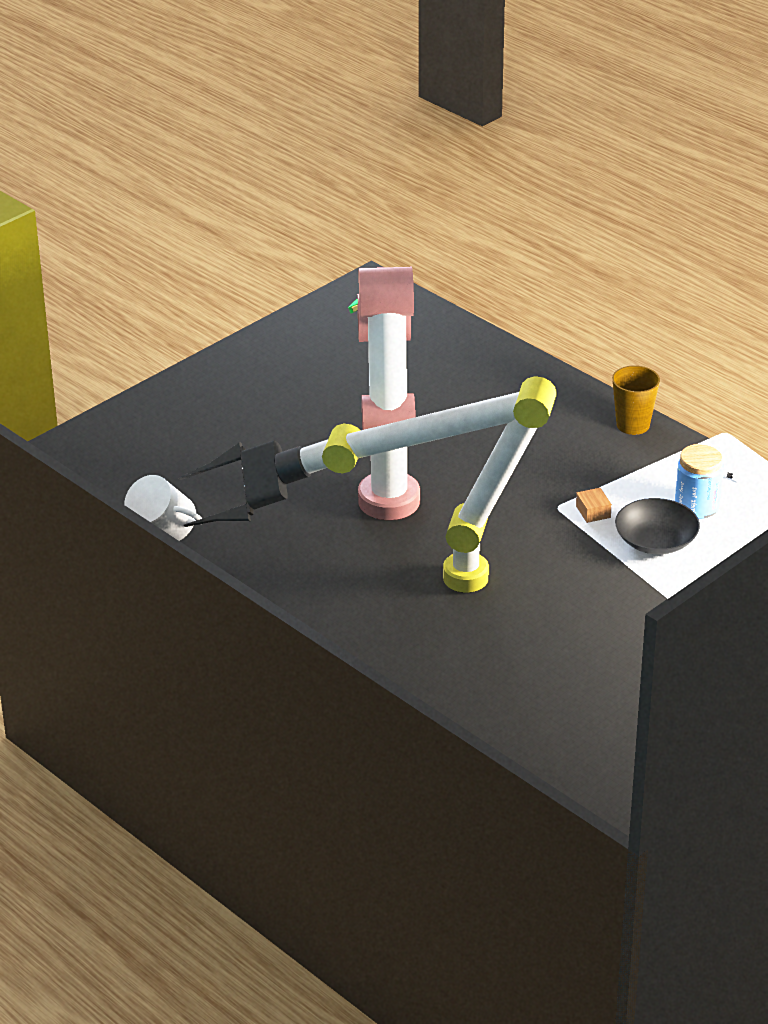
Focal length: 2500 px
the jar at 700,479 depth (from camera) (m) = 4.3
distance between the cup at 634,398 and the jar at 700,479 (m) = 0.3
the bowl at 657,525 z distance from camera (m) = 4.4
